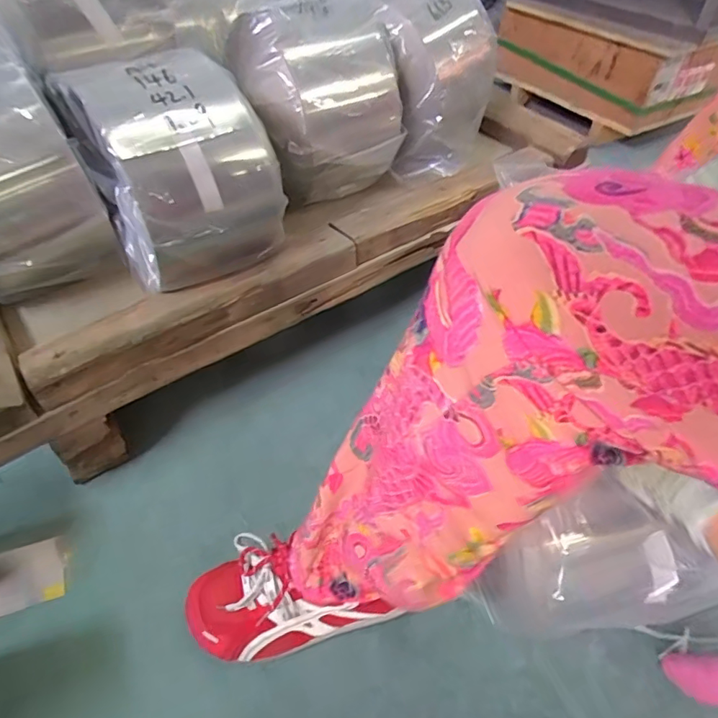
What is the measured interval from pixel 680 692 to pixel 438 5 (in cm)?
89.3

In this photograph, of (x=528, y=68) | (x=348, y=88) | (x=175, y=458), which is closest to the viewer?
(x=175, y=458)

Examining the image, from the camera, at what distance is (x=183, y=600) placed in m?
0.54

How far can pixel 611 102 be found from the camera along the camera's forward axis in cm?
117.4

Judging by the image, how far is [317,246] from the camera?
649mm

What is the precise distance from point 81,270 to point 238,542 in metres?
0.38

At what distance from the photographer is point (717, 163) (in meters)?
0.37

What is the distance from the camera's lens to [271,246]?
2.021 ft

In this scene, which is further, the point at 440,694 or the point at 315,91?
the point at 315,91

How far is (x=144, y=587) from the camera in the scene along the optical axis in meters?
0.55

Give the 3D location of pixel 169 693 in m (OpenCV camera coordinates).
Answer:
(-0.182, 0.323, 0.482)

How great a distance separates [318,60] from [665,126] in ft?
3.14

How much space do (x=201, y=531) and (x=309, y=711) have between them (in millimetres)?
223

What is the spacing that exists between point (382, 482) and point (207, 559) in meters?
0.37

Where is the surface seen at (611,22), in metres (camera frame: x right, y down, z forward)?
(0.563, -0.748, 1.140)

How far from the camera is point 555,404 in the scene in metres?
0.21

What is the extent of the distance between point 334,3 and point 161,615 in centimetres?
79.8

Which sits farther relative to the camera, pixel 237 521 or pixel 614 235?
pixel 237 521

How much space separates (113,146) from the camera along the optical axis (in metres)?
0.46

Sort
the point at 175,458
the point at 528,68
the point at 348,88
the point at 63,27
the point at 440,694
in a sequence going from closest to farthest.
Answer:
the point at 440,694 → the point at 63,27 → the point at 175,458 → the point at 348,88 → the point at 528,68

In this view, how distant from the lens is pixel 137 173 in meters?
0.49

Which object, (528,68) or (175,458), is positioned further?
(528,68)

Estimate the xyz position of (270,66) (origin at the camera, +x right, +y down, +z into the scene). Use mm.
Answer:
(-111, -365, 642)
